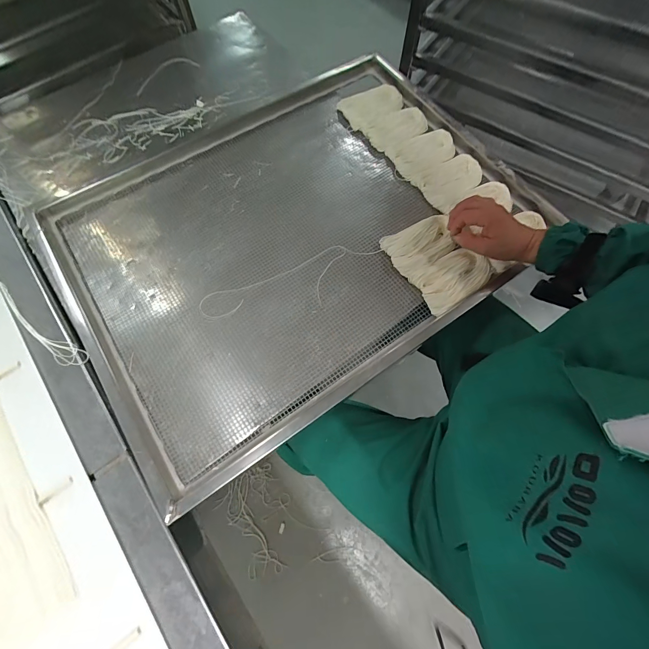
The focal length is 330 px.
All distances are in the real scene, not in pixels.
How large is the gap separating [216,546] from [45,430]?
0.736 meters

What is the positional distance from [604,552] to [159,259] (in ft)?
2.149

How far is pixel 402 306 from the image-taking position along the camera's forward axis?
56.6 cm

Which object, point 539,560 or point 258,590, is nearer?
point 539,560

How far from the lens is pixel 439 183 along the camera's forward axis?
66.2cm

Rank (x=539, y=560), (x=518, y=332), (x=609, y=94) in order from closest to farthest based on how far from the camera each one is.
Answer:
(x=539, y=560), (x=518, y=332), (x=609, y=94)

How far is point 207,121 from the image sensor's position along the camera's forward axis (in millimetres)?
717

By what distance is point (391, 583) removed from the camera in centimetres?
97.7

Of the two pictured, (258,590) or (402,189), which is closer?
(402,189)

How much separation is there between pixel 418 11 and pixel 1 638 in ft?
4.773

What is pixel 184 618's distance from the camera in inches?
15.55

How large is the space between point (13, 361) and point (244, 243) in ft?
1.300

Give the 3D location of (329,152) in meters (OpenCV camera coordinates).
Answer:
(0.010, -0.368, 0.707)

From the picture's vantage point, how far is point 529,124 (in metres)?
1.323

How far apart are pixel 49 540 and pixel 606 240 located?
2.741ft

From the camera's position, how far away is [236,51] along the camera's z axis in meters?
0.915

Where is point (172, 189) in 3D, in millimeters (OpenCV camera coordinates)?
(-296, -263, 644)

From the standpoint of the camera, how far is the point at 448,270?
57.4cm

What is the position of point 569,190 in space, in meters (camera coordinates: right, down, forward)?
(1.038, -0.566, 1.399)

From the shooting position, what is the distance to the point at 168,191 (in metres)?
0.644

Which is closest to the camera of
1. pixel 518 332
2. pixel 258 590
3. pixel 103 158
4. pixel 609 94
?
pixel 518 332

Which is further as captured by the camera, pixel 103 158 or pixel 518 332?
pixel 103 158

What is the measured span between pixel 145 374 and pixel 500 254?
59.1 cm
